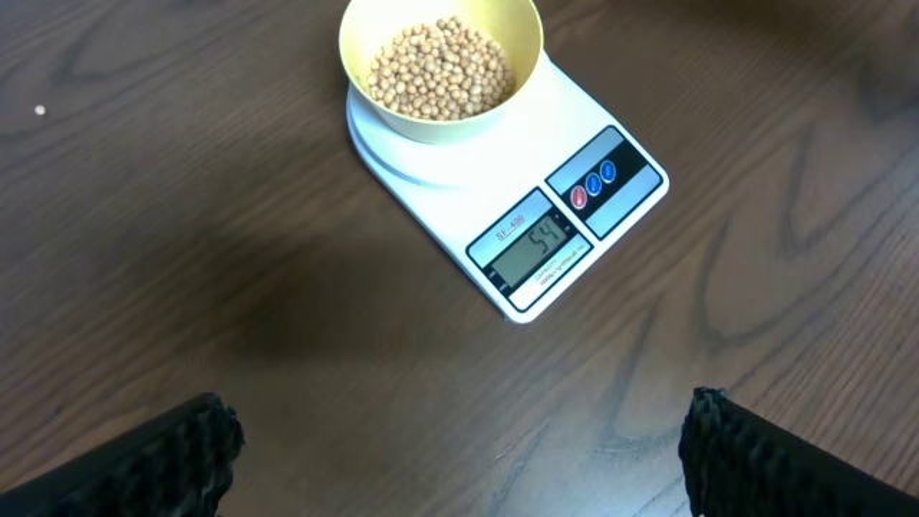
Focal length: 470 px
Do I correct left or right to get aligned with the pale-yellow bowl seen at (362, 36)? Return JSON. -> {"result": "left"}
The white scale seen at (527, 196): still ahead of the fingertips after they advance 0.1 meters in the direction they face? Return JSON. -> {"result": true}
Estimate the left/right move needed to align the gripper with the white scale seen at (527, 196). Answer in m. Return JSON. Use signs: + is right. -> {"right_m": 0.043}
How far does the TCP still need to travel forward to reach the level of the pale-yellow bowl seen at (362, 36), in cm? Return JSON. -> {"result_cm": 25.2}
